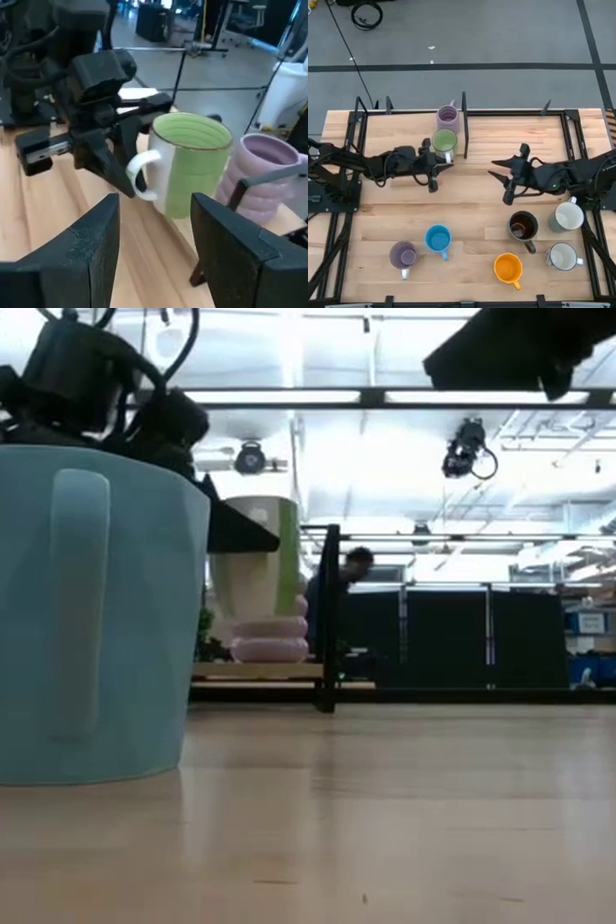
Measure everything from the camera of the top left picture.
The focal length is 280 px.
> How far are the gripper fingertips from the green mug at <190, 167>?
I'd put it at 16.3cm.
